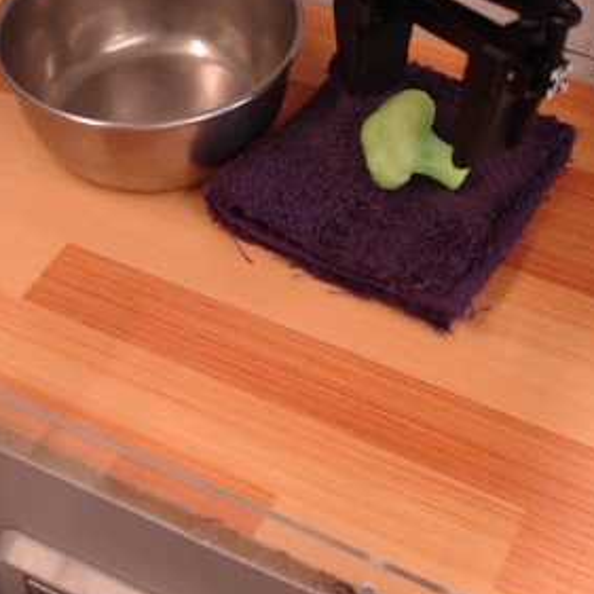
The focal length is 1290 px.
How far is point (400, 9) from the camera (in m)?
0.439
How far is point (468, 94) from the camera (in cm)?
41.2
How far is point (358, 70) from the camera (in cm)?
45.8
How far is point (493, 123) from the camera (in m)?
0.411
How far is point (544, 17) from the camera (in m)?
0.386
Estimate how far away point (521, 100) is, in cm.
42.8
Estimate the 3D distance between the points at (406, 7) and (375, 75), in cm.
3.6
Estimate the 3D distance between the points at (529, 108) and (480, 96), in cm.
2.7
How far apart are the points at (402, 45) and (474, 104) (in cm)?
6.3
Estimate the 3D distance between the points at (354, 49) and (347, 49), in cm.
0.4
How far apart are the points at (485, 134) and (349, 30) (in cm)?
6.6
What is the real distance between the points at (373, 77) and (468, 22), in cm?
5.7
